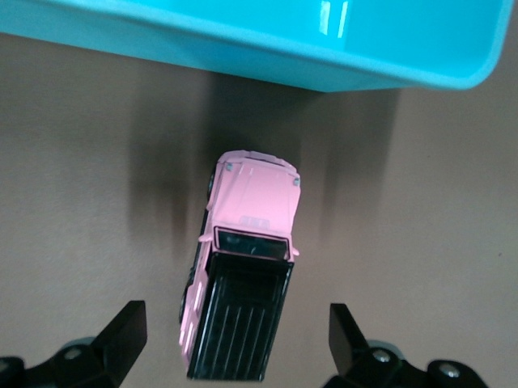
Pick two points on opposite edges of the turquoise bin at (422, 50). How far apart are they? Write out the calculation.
True size: about 18.0 cm
Opposite edges: (74, 45), (502, 45)
Size in pixels = 502 - 74 = 428 px
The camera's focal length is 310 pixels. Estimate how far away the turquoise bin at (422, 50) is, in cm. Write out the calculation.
Distance from the camera = focal length * true size / size in pixels = 310 * 18.0 / 428 = 13.0 cm
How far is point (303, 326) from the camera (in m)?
0.217
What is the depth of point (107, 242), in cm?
17.6
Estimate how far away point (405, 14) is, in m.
0.157
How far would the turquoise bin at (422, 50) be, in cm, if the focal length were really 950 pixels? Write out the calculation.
Distance from the camera = focal length * true size / size in pixels = 950 * 18.0 / 428 = 40.0 cm
